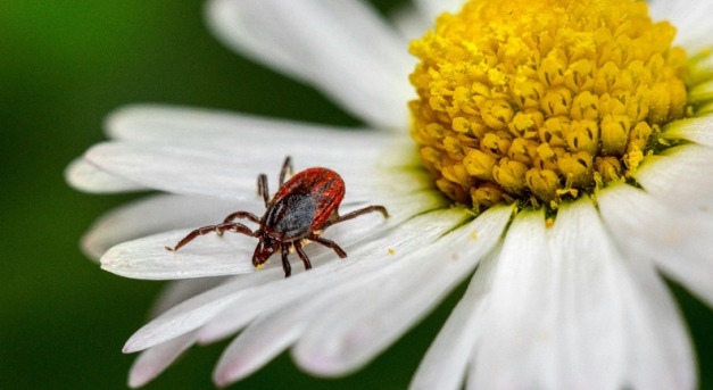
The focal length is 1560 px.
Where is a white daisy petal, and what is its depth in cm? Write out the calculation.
Location: (240, 247)
Edges: (104, 267), (441, 202)
Size in the image = √((441 - 104)² + (267 - 202)²) = 343 px
Real size ≈ 1.0 cm
Depth = focal length × real size / size in the image = 1560 × 1.0 / 343 = 4.5 cm
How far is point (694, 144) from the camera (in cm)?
4.5
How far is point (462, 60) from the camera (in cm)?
4.8
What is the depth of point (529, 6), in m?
0.05
